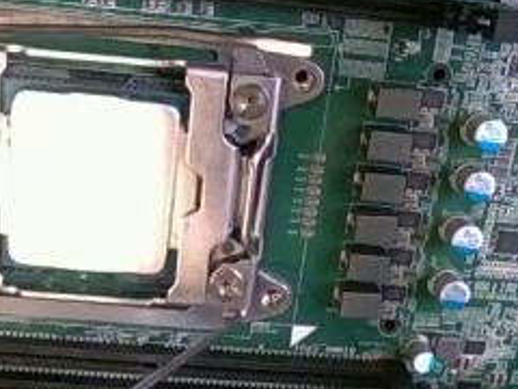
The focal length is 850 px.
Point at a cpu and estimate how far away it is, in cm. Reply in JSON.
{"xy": [89, 184], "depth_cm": 19.6}
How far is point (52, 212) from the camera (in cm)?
19.8
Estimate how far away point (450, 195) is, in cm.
21.1
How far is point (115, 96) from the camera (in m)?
0.191
